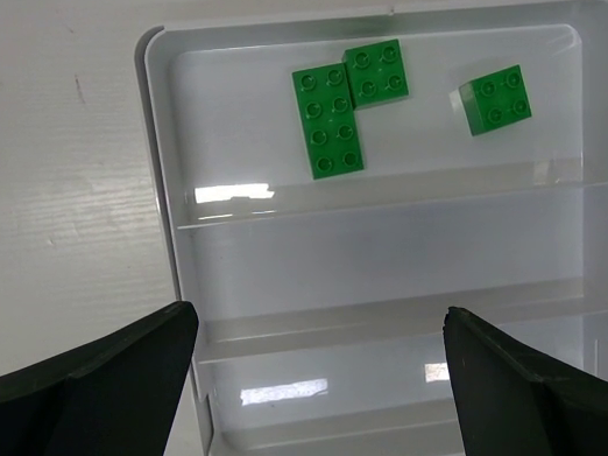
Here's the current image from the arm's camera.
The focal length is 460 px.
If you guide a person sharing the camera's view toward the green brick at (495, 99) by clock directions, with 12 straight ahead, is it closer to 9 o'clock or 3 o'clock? 3 o'clock.
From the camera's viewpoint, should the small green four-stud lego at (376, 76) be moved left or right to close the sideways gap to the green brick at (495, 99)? Right.
